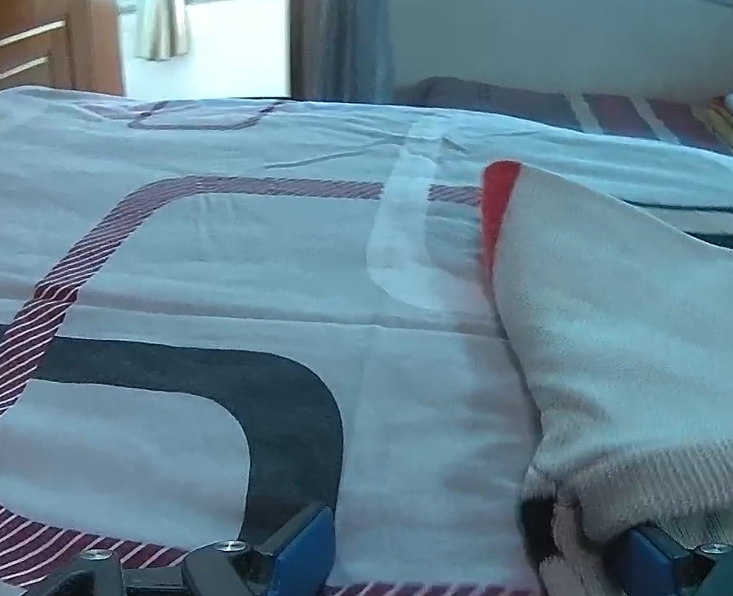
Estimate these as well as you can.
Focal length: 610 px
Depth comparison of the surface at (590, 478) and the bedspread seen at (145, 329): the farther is the bedspread seen at (145, 329).
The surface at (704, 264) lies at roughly 0.207 meters from the camera.
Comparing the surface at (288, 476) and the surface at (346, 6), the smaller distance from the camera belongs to the surface at (288, 476).
